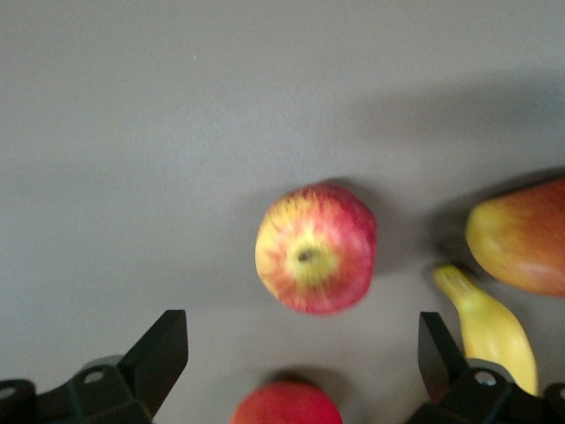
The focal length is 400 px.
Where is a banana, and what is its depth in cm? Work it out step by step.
Pixel: (494, 337)
Edges: (462, 341), (515, 319)
Size in the image = √((515 - 462)² + (341 - 319)²) = 57 px
Real size ≈ 3.4 cm
Distance = focal length · real size / size in the image = 400 · 3.4 / 57 = 23.9 cm
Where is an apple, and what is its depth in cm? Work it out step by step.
Pixel: (316, 240)
Edges: (257, 243), (374, 253)
Size in the image = √((374 - 257)² + (253 - 243)²) = 117 px
Real size ≈ 6.3 cm
Distance = focal length · real size / size in the image = 400 · 6.3 / 117 = 21.5 cm
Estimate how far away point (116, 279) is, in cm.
29.9
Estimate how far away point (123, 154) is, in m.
0.284
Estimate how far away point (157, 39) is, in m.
0.269
